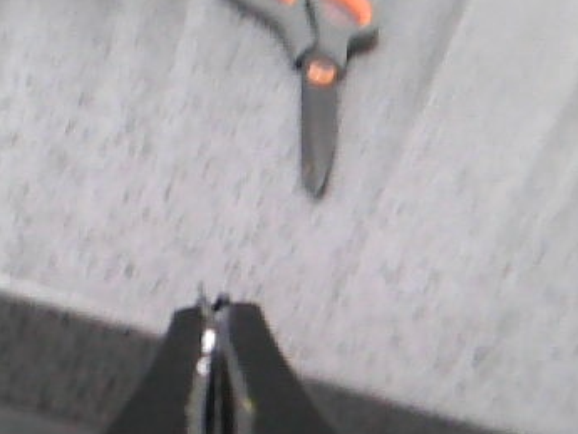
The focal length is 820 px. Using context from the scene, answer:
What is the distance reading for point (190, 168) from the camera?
26.2 cm

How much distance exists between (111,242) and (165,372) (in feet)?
0.440

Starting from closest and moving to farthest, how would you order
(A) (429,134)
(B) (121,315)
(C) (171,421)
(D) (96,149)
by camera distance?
(C) (171,421)
(B) (121,315)
(D) (96,149)
(A) (429,134)

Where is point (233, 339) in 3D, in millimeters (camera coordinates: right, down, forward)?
(-7, 15, 100)

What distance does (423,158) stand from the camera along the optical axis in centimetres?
31.2

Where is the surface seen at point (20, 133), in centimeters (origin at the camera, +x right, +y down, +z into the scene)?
(-8.4, -2.6, 25.1)

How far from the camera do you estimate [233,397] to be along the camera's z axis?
0.089 metres

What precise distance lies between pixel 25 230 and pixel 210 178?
0.065m

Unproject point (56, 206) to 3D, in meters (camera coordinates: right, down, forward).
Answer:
(-0.066, -0.003, 0.228)

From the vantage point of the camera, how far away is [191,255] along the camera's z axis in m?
0.227

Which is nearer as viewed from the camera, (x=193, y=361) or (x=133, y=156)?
(x=193, y=361)

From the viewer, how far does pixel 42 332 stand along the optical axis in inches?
8.02

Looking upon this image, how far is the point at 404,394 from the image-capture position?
21.1 cm

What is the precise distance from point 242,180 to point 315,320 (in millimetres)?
63

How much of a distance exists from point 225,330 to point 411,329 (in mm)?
134

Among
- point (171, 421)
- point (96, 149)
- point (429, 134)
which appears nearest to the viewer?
point (171, 421)

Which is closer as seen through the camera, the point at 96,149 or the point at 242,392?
the point at 242,392

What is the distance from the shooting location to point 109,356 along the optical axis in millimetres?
205

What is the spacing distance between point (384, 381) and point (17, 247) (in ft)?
0.327

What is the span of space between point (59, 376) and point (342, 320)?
0.075 meters

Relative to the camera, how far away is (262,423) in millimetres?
83

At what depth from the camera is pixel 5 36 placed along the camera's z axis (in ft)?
0.978
